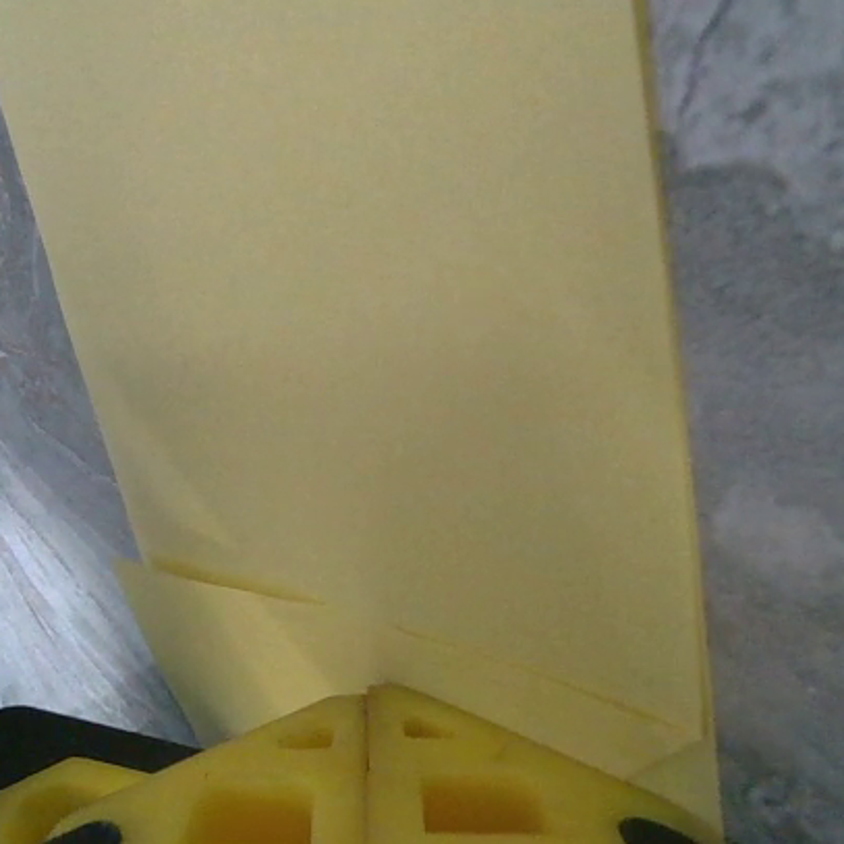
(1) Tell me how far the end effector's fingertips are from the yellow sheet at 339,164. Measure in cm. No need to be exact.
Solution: 6 centimeters
